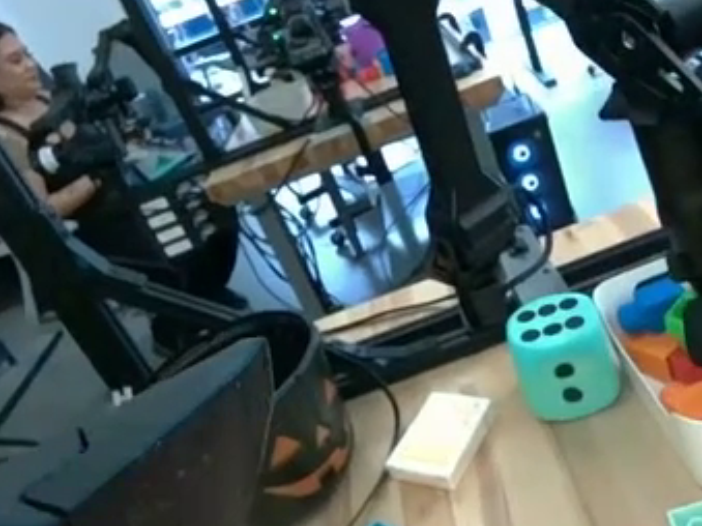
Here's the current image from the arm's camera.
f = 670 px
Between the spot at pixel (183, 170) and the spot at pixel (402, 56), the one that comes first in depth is the spot at pixel (402, 56).
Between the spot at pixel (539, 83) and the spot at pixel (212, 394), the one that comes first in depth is the spot at pixel (212, 394).
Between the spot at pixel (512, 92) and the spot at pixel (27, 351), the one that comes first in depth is the spot at pixel (512, 92).
